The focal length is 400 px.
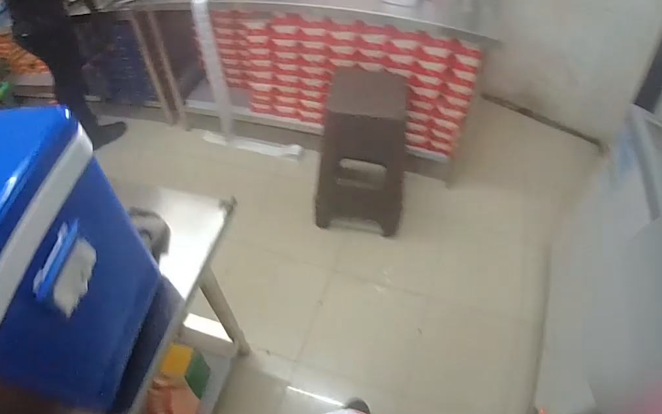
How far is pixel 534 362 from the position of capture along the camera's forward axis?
1.313 meters

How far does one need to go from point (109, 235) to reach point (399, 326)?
3.957 feet

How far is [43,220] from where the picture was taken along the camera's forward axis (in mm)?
349

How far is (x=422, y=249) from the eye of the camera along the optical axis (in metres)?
1.621

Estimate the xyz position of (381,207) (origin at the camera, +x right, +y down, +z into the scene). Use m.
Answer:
(0.199, -0.001, 1.568)

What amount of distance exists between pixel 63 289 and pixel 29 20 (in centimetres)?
178.0

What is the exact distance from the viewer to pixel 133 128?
2109 millimetres

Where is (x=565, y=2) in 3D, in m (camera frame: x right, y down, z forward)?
(1.058, -0.888, 1.362)

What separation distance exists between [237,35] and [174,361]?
1.407 metres

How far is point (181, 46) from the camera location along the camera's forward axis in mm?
1768

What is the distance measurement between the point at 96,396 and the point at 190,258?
0.320 m

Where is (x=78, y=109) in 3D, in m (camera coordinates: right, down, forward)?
(-1.410, -0.584, 1.905)

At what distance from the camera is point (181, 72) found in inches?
73.54

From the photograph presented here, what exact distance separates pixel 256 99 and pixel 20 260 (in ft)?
5.400

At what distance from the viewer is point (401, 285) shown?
1.559 m

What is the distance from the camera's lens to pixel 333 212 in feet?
5.339

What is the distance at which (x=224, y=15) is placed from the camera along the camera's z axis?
1657mm
